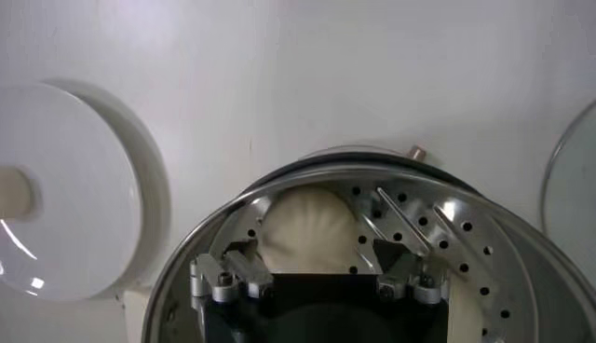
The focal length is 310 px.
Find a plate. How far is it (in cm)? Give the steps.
Position in the image: (69, 243)
Edges: (71, 95), (71, 299)
Span in the image = 299 - 95 = 204 px
Actual span ≈ 29.9 cm
Distance from the camera = focal length * actual span / span in the image = 310 * 29.9 / 204 = 45.4 cm
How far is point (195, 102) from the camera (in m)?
0.40
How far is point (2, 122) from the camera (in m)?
0.44
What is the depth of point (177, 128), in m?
0.41
